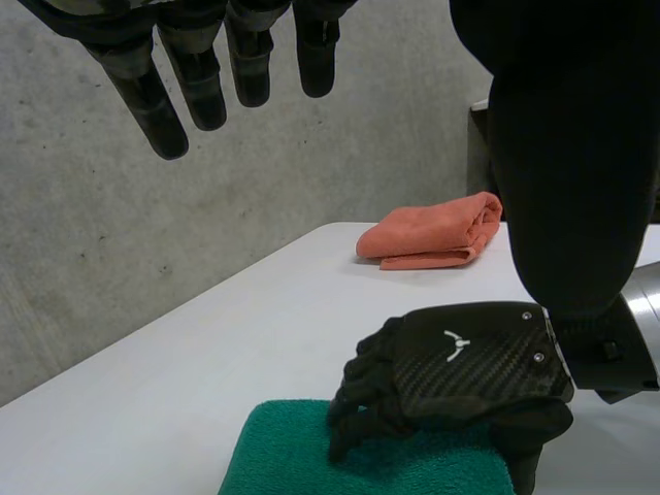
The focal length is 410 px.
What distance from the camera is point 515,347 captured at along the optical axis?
0.742 feet

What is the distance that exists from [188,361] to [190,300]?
0.24m

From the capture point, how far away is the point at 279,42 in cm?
89.1

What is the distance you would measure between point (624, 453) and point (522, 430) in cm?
14.2

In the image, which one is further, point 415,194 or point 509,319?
point 415,194

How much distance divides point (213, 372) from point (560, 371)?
0.41 meters

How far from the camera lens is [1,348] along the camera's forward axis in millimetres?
558

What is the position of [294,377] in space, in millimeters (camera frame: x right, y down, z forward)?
(-41, 144, 457)

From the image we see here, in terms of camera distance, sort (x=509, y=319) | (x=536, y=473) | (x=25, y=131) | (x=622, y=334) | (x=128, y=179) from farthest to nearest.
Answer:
(x=128, y=179) → (x=25, y=131) → (x=536, y=473) → (x=509, y=319) → (x=622, y=334)

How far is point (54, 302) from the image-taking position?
60.1cm

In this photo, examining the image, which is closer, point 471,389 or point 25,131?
point 471,389

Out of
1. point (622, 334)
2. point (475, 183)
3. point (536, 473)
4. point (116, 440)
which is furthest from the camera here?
point (475, 183)

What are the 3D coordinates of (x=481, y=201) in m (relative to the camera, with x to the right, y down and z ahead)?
(0.243, -0.080, 0.655)

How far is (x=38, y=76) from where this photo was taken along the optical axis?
57.0cm

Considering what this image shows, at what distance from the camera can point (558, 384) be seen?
20.9 cm

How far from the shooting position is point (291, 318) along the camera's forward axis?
0.59 meters

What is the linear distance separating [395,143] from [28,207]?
98.2 centimetres

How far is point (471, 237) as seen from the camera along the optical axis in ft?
1.99

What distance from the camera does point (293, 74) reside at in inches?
36.50

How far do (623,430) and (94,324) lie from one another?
691mm

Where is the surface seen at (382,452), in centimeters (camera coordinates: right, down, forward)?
(3.3, 13.1, 26.3)

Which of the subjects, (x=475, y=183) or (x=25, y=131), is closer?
(x=25, y=131)

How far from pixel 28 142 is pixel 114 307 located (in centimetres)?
27.6
